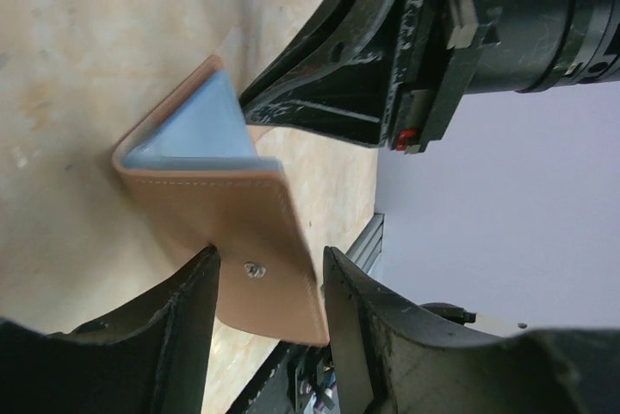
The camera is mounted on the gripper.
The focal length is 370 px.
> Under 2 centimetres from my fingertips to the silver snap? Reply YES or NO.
YES
